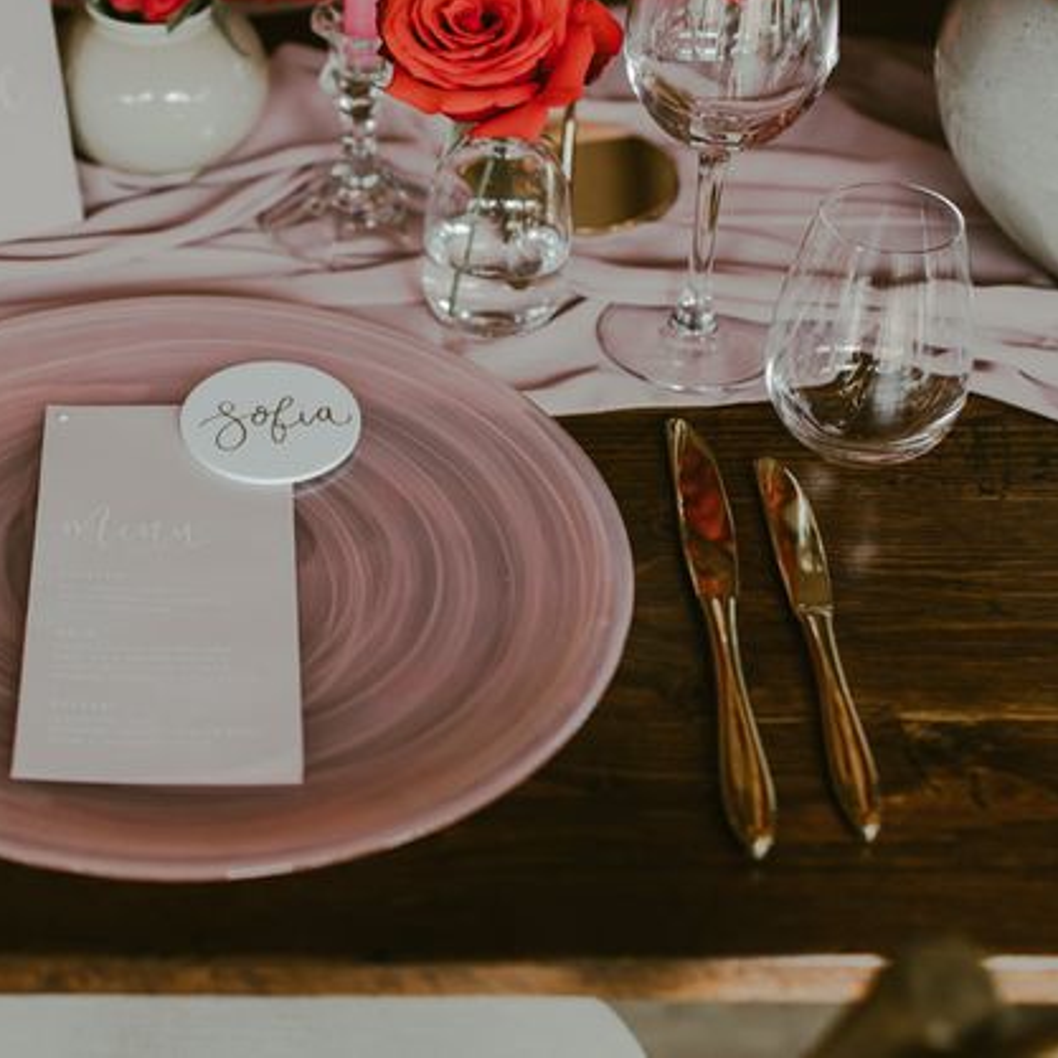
[INFO] distance from camera to the wine glass @ <724, 82>: 1.3 meters.
[INFO] distance from camera to the gold dinner knife @ <721, 635>: 1.2 meters.
[INFO] distance from camera to the pink glass charger plate @ <386, 592>: 1.2 meters.
[INFO] distance from camera to the point at <782, 701>: 1.2 meters.
[INFO] distance from camera to the point at <851, 156>: 1.5 meters.
[INFO] distance from camera to the point at <77, 777>: 1.1 meters.
[INFO] depth of the point at <402, 189>: 1.4 meters.
[INFO] Distance (the gold dinner knife @ <721, 635>, the wine glass @ <724, 82>): 0.2 meters.
